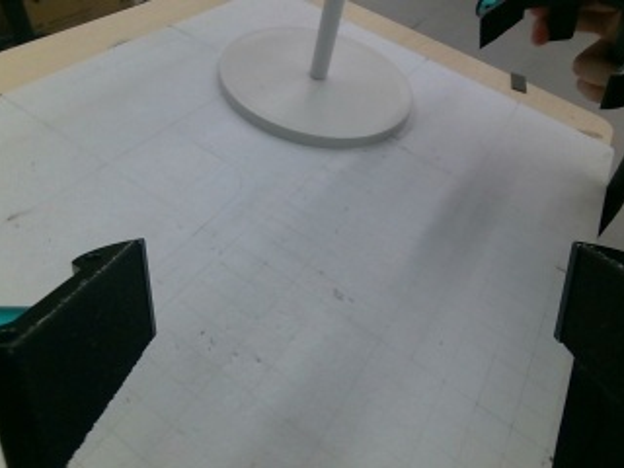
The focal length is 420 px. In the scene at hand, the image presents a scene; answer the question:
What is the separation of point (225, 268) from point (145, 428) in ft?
0.362

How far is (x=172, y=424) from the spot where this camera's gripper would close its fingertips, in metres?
0.172

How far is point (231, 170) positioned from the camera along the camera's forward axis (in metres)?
0.355

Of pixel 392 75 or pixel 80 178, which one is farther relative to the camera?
pixel 392 75

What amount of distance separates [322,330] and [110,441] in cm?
13.5

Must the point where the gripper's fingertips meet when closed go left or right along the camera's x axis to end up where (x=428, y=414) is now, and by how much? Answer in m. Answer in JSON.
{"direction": "right", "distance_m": 0.061}

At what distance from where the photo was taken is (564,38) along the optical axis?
11.75 inches

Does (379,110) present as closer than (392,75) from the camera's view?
Yes

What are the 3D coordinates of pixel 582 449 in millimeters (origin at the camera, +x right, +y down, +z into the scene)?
(167, 133, 259)

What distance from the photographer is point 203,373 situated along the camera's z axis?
248 mm

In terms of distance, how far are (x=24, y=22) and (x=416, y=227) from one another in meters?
1.204

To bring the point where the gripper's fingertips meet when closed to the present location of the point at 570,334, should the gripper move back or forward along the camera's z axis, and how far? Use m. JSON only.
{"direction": "back", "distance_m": 0.028}

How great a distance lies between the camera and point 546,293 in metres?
0.333

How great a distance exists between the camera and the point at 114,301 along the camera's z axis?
7.7cm

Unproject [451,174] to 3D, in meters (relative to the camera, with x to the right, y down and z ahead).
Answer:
(0.134, -0.057, 0.406)

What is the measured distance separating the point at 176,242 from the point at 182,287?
0.038 meters

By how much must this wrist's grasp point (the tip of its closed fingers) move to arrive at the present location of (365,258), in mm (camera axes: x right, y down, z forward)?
(31, 11, 209)

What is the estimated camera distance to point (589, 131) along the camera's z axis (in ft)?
1.789

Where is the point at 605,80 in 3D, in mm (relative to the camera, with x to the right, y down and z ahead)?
(212, -111, 303)

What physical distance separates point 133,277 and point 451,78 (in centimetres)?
53.3

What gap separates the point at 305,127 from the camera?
391 mm

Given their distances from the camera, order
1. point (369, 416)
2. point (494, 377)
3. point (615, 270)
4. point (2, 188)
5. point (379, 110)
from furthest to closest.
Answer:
point (379, 110) > point (2, 188) > point (494, 377) > point (369, 416) > point (615, 270)

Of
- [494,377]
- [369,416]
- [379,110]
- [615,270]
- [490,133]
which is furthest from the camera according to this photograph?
[490,133]

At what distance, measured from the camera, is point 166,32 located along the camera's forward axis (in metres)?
0.475

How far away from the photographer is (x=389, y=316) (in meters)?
0.294

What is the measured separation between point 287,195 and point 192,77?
0.597 ft

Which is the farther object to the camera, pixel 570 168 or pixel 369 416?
pixel 570 168
